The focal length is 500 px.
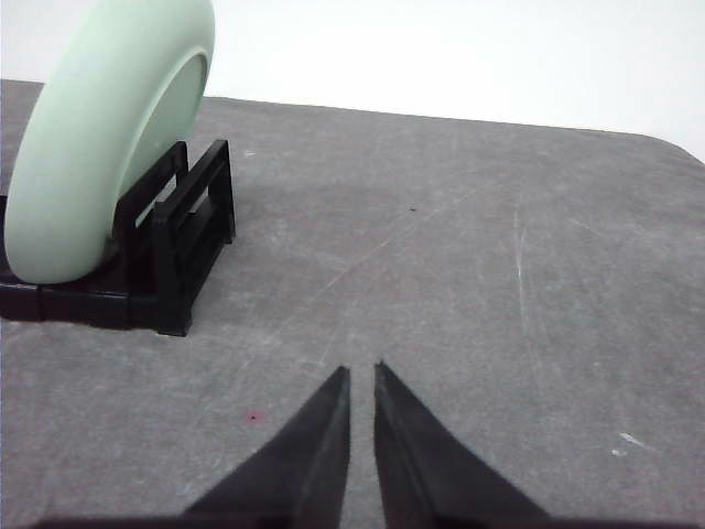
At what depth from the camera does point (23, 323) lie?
0.294 meters

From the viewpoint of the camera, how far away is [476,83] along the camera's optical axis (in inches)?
26.79

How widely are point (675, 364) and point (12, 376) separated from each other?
0.381 meters

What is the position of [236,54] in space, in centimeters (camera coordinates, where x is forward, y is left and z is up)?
(67.1, 16.9, 28.0)

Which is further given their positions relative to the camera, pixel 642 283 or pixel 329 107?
pixel 329 107

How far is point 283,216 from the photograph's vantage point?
1.411 ft

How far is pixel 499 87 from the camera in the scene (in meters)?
0.683

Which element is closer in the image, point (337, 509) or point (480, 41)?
point (337, 509)

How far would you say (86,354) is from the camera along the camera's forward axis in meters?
0.278

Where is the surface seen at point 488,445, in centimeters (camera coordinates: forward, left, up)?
(24.9, -6.3, -9.1)

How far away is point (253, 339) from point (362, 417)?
8.4 centimetres

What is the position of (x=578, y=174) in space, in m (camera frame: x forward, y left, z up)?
(0.567, -0.246, 0.100)

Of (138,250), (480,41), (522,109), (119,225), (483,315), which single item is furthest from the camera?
(522,109)

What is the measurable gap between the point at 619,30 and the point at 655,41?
0.170 ft

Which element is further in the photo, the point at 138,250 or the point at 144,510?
the point at 138,250

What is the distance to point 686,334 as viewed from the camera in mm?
338

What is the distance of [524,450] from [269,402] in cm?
13.1

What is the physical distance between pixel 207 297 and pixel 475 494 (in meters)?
0.283

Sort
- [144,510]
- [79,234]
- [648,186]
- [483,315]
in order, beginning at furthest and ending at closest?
[648,186], [483,315], [79,234], [144,510]

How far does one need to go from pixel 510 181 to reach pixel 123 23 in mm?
417

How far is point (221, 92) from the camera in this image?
699mm

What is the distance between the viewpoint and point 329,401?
0.338ft

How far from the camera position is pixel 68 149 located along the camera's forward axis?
0.207 metres
